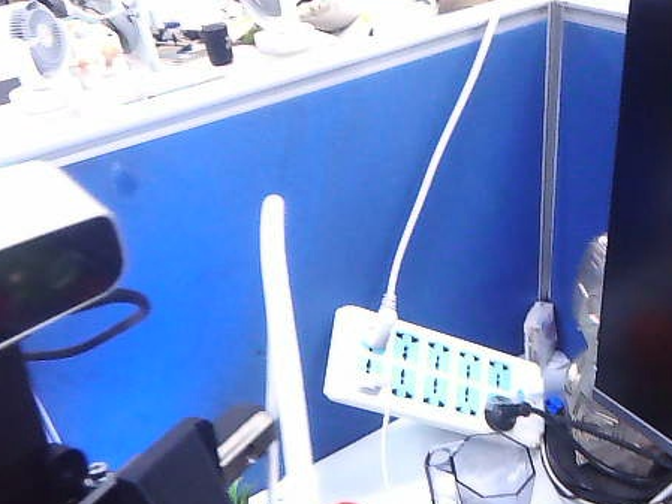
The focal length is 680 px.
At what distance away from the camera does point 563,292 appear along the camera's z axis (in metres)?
0.851

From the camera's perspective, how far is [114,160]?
1.781 ft

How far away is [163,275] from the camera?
60.6cm

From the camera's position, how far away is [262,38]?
2.270 m

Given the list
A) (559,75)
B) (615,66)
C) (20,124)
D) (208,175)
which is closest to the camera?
(208,175)

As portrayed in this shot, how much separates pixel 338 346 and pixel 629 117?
14.14 inches

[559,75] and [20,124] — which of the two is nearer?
[559,75]

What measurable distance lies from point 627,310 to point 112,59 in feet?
6.676

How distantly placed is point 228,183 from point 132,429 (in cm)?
26.0

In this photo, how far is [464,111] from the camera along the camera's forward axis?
2.265 ft

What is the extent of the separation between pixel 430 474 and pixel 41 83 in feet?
5.976

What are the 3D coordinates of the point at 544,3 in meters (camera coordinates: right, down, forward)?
(0.208, -0.248, 0.683)

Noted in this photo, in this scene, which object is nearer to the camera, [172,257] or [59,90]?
[172,257]

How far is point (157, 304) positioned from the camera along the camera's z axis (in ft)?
2.015

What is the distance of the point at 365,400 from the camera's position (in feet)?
2.219

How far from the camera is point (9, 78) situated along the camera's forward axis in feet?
7.112

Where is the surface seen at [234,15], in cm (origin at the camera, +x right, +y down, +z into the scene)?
(-38.0, -88.7, 261.1)
